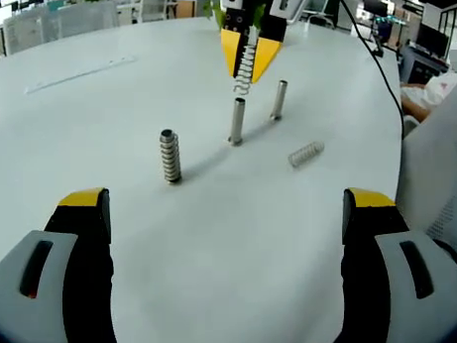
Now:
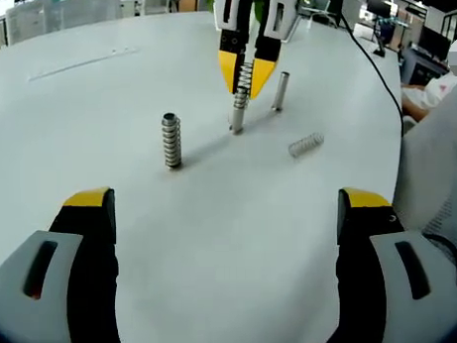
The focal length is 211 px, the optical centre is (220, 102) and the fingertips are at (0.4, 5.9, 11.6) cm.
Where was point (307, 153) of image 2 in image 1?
[307, 162]
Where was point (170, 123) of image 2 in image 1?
[167, 140]
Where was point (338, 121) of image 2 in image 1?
[338, 126]
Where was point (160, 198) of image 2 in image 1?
[160, 212]
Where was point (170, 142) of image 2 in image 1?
[168, 158]
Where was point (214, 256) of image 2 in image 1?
[215, 266]
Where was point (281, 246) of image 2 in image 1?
[282, 254]
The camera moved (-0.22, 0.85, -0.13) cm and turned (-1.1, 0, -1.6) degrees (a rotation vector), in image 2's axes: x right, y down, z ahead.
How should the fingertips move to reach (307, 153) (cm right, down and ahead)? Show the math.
In image 1: (307, 162)
Lens distortion: too large to triangulate
Estimated depth: about 22.6 cm
Right of the camera: about 10.1 cm
Down from the camera: about 6.0 cm
From the fingertips = (right, down, depth) - fingertips = (10.1, 6.0, 22.6) - (0.4, 5.9, 11.6) = (9.7, 0.1, 11.0) cm
Between the fingers? no
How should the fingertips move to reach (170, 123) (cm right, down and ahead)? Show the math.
In image 1: (167, 140)
Lens distortion: too large to triangulate
Estimated depth: about 16.4 cm
Right of the camera: about -4.1 cm
Down from the camera: about 1.7 cm
From the fingertips = (right, down, depth) - fingertips = (-4.1, 1.7, 16.4) - (0.4, 5.9, 11.6) = (-4.5, -4.2, 4.8) cm
Between the fingers? no
